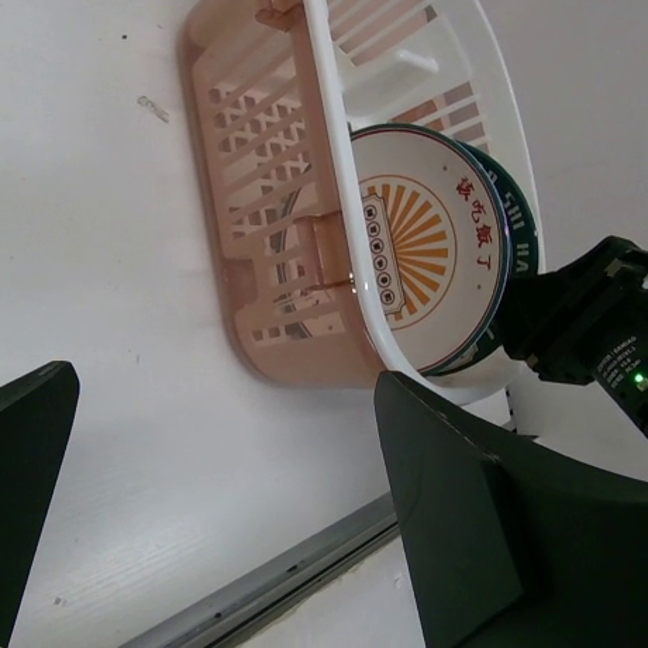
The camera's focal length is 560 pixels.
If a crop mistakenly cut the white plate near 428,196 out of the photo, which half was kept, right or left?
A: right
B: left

B

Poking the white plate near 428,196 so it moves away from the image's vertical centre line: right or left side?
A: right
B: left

B

